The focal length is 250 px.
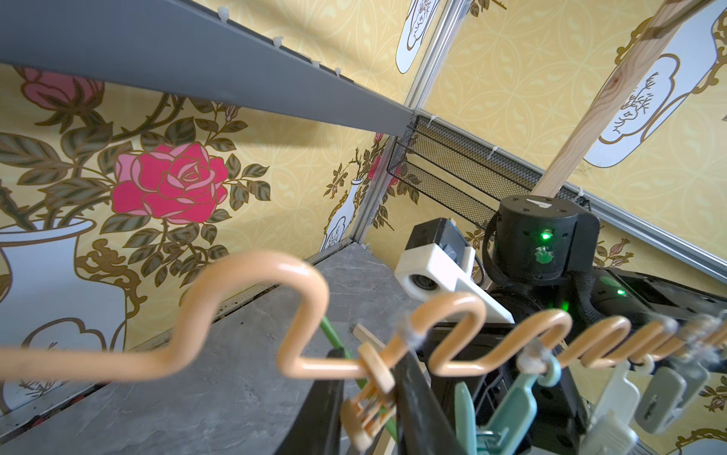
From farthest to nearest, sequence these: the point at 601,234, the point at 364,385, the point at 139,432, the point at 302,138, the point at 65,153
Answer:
1. the point at 601,234
2. the point at 302,138
3. the point at 139,432
4. the point at 65,153
5. the point at 364,385

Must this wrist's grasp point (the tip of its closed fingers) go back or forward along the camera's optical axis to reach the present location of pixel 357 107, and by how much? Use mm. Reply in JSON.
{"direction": "forward", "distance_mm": 149}

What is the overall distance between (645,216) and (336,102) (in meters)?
0.701

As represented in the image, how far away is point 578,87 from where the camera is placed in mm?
549

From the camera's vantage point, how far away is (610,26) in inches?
20.03

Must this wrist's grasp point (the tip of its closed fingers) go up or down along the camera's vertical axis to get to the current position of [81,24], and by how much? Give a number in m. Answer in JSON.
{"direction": "up", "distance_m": 0.112}

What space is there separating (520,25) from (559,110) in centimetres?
20.1

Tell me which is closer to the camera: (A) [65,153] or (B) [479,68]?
(A) [65,153]

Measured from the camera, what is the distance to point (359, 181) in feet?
2.340

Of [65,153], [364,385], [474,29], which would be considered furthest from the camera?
[474,29]

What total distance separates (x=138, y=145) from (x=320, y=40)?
0.265m

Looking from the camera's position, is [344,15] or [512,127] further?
[512,127]

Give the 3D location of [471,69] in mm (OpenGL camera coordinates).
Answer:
(265, 355, -636)

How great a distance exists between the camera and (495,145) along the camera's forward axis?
642 mm

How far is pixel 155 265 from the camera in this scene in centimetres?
33.2

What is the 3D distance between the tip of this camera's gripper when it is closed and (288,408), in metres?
0.359

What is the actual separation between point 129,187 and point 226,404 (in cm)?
28.4

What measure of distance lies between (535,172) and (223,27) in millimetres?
653

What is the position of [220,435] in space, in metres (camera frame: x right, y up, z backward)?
(-0.181, -0.251, -0.316)

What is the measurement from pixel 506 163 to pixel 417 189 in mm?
234

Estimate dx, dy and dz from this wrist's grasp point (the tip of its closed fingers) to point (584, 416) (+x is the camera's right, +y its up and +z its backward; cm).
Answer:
(12.2, -5.2, -4.6)

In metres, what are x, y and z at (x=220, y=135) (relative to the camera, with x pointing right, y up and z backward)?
(-0.182, 0.100, -0.319)

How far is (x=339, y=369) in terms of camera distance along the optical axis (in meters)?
0.074

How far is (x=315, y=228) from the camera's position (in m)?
0.640

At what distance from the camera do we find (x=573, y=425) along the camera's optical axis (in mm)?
134

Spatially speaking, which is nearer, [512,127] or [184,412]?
[184,412]

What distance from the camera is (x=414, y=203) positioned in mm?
772
